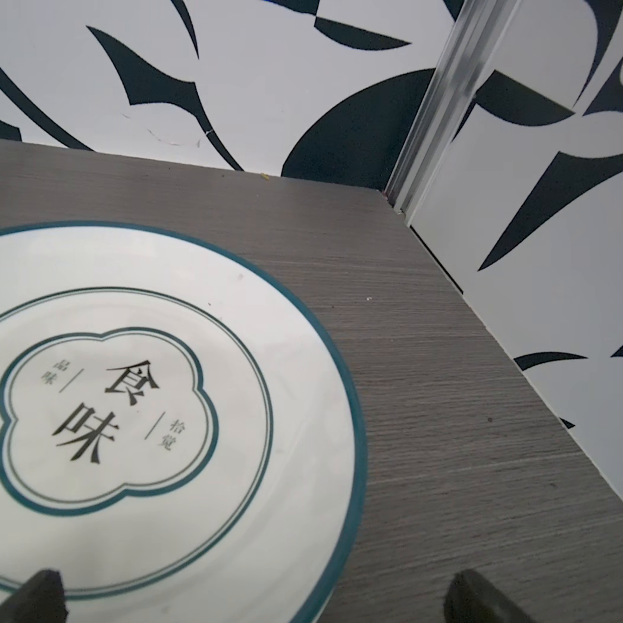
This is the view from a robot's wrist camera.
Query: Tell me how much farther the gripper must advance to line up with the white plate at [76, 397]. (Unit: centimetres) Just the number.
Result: 7.5
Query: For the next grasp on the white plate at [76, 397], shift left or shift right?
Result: left
